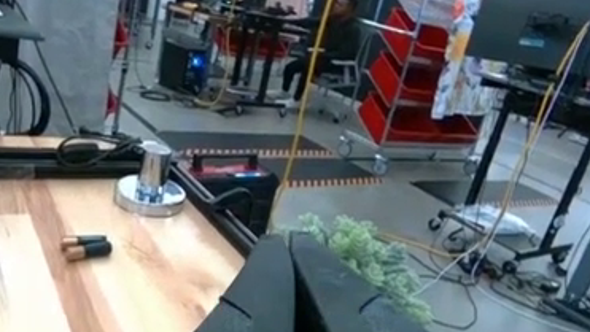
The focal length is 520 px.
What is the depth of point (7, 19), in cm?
106.8
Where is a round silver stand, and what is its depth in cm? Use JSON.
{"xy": [147, 194], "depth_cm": 70.0}
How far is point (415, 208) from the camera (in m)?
3.572
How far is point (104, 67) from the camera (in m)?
2.430
